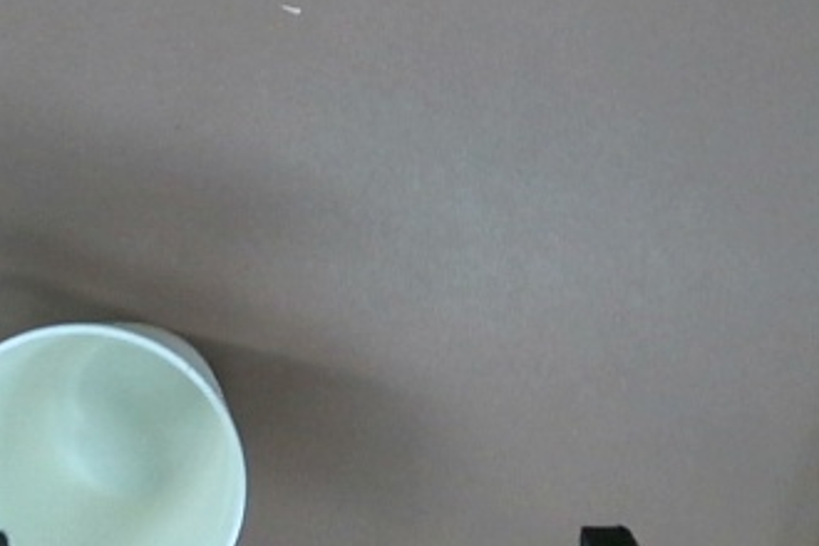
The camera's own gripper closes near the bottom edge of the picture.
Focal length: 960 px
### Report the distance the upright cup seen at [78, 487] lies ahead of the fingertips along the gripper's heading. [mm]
124mm.

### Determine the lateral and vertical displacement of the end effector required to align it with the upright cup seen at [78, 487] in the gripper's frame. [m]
Left by 0.073m, then down by 0.045m.

